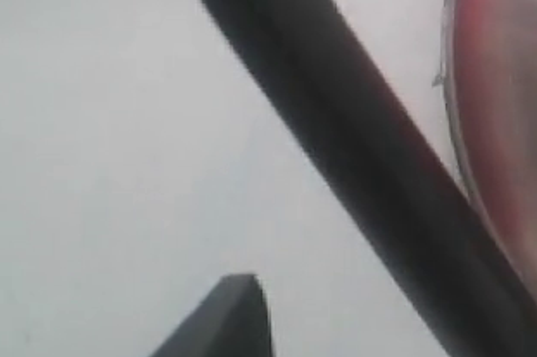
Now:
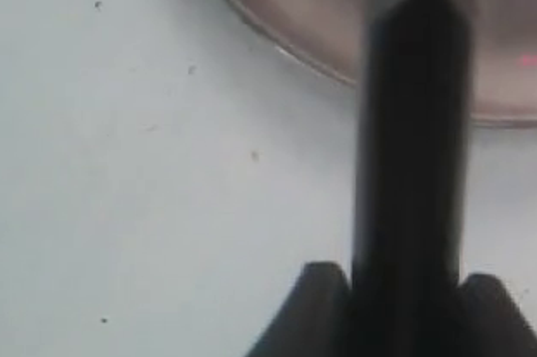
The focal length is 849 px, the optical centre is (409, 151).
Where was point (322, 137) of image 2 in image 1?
out of view
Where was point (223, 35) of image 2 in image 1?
hidden
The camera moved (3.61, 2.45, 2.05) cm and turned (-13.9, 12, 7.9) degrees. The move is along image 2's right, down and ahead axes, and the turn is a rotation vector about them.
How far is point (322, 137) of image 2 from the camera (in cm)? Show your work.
Match in image 1: out of view, so can't triangulate
Depth by eye ~ 25.7 cm
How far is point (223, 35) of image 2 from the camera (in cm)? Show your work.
Match in image 1: hidden, so can't triangulate
Depth by eye ~ 24.8 cm
